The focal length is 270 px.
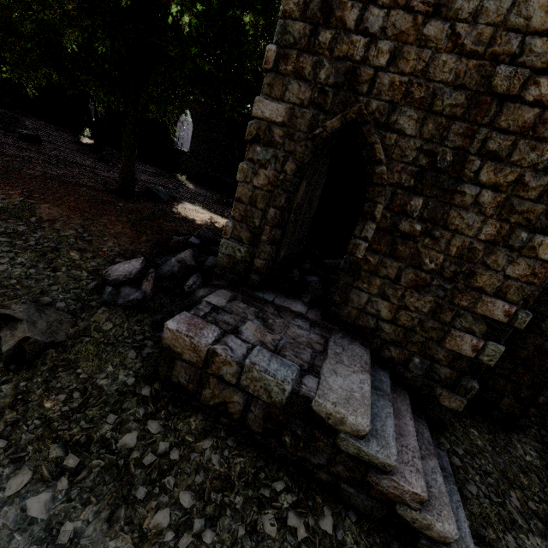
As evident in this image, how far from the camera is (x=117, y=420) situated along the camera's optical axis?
4.21m

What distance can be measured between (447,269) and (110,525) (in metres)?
6.30

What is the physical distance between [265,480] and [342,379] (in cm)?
192

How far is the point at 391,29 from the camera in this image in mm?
4453

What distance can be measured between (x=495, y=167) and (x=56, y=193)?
11.3 metres

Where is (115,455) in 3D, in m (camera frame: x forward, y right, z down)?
(3.86, -2.24, 2.55)

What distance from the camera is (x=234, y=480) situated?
4031 mm

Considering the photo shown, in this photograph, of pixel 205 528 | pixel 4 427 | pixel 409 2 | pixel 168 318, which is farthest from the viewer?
pixel 168 318

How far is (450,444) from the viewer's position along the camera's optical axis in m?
5.65

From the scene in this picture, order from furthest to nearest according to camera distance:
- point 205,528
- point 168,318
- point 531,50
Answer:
point 168,318
point 531,50
point 205,528

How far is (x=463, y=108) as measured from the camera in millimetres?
4422

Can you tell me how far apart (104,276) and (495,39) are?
8441 mm

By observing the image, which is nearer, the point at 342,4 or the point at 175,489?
the point at 175,489

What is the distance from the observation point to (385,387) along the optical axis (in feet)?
16.9

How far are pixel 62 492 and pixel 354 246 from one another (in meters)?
5.76

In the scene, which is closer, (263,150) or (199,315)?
(199,315)

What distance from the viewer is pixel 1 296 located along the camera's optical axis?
530cm

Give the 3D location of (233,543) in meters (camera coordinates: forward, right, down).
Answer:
(3.49, -0.52, 3.43)

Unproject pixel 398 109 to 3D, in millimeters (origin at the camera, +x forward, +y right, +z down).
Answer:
(4695, 2135, -2825)

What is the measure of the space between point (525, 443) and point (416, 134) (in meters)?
7.23

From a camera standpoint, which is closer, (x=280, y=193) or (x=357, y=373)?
(x=357, y=373)

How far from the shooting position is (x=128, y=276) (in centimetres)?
634

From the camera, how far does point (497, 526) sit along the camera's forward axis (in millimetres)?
4617
